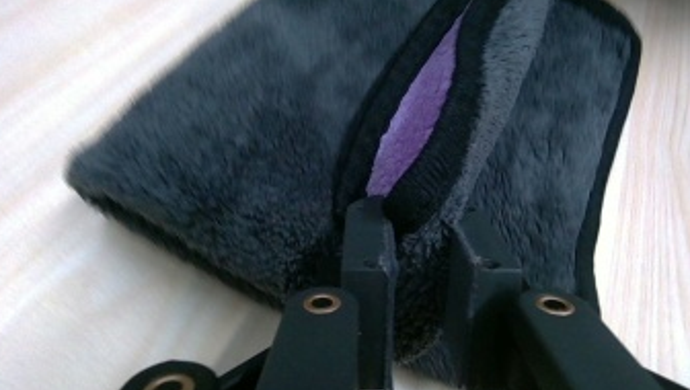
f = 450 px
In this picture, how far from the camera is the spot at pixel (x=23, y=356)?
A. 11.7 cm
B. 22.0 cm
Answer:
A
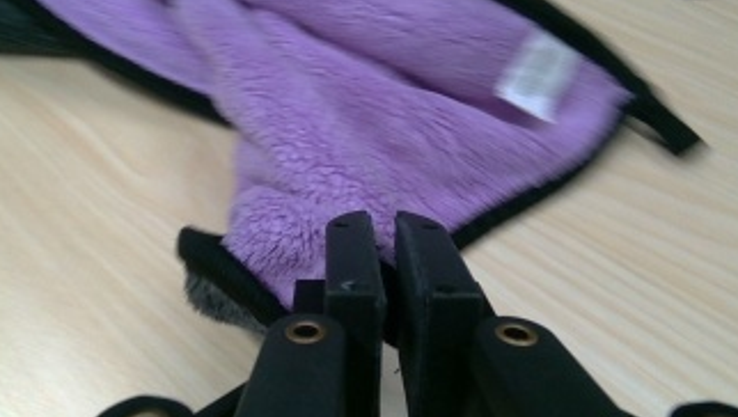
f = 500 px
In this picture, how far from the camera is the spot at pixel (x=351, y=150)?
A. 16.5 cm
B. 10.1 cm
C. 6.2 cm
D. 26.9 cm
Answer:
A
